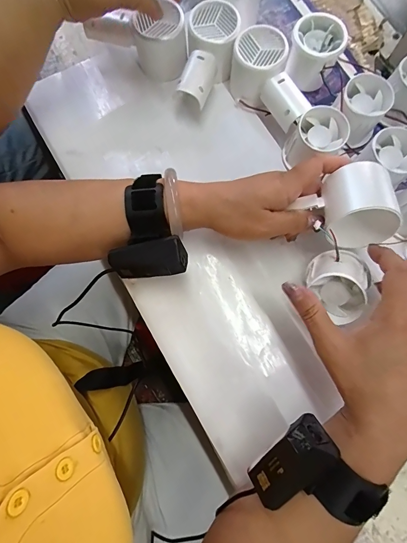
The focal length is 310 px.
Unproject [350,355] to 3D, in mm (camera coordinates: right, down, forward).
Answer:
(109, 63, 229)

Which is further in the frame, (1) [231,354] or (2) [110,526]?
(1) [231,354]

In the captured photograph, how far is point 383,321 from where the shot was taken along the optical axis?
22.8 centimetres

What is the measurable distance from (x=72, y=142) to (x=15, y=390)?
0.903 feet

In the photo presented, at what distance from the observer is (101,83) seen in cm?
37.9

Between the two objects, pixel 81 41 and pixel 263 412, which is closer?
pixel 263 412

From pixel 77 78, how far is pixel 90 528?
0.44 meters

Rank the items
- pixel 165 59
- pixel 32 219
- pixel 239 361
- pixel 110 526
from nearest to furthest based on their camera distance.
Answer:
pixel 110 526 < pixel 32 219 < pixel 239 361 < pixel 165 59

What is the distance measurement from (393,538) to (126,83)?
0.56 m

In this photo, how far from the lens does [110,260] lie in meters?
0.29

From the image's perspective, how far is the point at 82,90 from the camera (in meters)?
0.37

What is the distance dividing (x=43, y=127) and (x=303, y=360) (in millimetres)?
389

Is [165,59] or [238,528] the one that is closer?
[238,528]

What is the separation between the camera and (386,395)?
8.50 inches

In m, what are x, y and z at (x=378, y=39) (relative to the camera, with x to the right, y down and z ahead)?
(0.219, -0.289, 0.392)

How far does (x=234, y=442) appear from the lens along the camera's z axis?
29.3 cm

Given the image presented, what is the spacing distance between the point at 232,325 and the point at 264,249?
91 millimetres

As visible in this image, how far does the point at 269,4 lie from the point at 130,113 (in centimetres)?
22.9

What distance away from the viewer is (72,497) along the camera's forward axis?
19.9 cm

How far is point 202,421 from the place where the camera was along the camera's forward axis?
11.79 inches

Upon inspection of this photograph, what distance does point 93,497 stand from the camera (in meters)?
0.21

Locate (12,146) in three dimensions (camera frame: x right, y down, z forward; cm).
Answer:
(-35.4, -23.1, 57.8)

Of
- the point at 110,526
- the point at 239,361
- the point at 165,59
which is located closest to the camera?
the point at 110,526
